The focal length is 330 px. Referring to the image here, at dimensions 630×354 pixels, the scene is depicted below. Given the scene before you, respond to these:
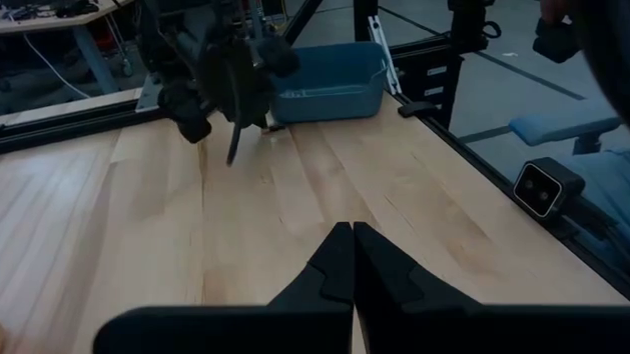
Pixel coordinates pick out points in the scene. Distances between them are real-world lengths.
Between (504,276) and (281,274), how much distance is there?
0.20m

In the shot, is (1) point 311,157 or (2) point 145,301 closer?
(2) point 145,301

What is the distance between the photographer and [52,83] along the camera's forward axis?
2.59m

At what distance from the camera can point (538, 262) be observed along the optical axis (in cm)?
28.9

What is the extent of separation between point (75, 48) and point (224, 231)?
2883 millimetres

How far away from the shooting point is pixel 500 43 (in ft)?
9.76

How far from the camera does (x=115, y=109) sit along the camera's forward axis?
2.007ft

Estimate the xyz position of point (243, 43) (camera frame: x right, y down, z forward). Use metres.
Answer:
(-0.070, -0.131, 0.321)

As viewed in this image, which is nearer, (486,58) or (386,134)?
(386,134)

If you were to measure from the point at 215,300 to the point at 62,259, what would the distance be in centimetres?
19.5

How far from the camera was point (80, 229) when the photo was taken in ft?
1.27

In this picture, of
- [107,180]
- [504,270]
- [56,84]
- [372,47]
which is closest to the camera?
[504,270]

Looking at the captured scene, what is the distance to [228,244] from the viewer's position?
0.35m

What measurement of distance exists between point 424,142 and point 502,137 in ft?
5.52

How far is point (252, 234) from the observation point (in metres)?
0.35

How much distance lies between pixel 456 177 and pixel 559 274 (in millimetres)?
148

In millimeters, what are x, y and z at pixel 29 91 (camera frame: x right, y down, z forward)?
(-2318, -695, 2654)

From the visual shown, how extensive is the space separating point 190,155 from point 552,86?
2650 millimetres

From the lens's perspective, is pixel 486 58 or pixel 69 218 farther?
pixel 486 58

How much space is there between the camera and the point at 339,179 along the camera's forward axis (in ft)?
1.35

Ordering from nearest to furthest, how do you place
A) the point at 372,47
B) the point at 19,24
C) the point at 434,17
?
the point at 372,47 → the point at 19,24 → the point at 434,17

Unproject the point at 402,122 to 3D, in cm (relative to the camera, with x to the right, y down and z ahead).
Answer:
(13.5, -8.4, 50.1)

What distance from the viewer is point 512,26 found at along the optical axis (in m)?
3.30
